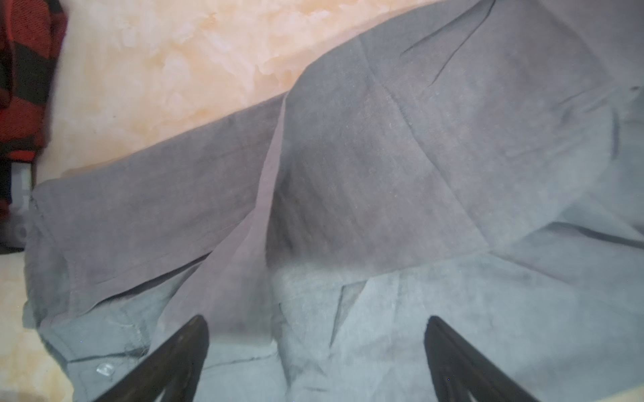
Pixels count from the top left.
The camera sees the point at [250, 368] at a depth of 155 mm.
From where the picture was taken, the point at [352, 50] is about 166 mm away.
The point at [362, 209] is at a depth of 172 mm.
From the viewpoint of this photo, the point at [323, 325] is 179 mm away.
